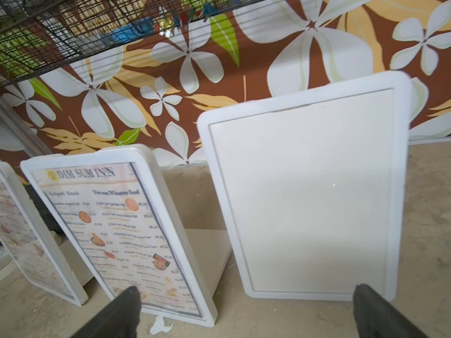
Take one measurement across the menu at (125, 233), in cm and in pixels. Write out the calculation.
True size: about 19.5 cm
Opposite edges: (80, 166), (179, 313)
Size in the image = sqrt((179 - 80)^2 + (313 - 166)^2) = 177 px
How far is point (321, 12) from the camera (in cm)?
34.6
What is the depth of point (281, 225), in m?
0.224
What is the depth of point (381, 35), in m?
0.349
